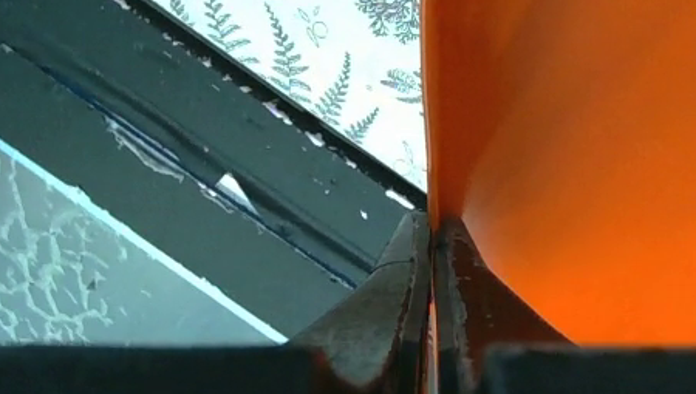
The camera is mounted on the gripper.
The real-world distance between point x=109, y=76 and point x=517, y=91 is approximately 0.26 m.
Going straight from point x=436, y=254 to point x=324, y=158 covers 0.22 m.
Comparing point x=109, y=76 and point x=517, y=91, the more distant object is point x=109, y=76.
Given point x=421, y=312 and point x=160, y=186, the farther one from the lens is point x=160, y=186.
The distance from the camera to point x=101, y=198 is 0.39 m.
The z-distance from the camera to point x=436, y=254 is 0.11 m.
